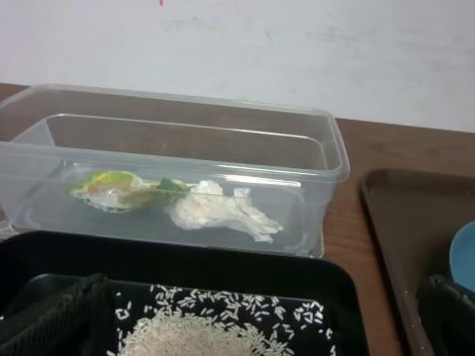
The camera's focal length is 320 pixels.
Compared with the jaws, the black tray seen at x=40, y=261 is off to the left.
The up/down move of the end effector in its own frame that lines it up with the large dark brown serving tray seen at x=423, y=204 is 127 millimeters down.
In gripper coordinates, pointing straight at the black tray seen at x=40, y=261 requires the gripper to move down.
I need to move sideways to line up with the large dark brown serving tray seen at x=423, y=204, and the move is 190 millimeters to the right.
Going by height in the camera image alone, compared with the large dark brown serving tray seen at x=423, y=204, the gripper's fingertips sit lower.
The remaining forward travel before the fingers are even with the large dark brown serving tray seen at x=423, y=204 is 264 millimeters.
